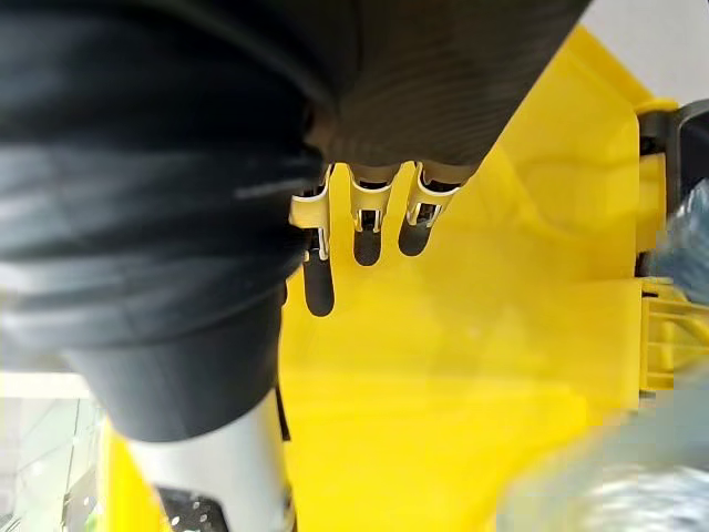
Q1. Can you tell how far pixel <235, 376> is from the camera? No need to be exact. Tell me briefly.
A1. Pixel <235, 376> has a depth from the camera of 63mm.

Q2. How far is pixel <235, 376> located from pixel <266, 234>? No need to be exact. Answer in a sentence.
A2. The segment joining pixel <235, 376> and pixel <266, 234> has a length of 28mm.

Q3. is pixel <378, 215> behind pixel <244, 421> depth-wise
Answer yes or no.
A3. yes

Q4. Camera-to-pixel <204, 149> range? No need to be exact. Tell me briefly.
A4. The camera's distance to pixel <204, 149> comes out to 45mm.

Q5. What depth does the camera see pixel <286, 238> at? No need to be exact. Tell me briefly.
A5. The distance from the camera to pixel <286, 238> is 62mm.

Q6. From this vantage point, how far off is pixel <458, 64>? No need to be exact. Tell me briefly.
A6. Pixel <458, 64> lies at roughly 61mm from the camera.

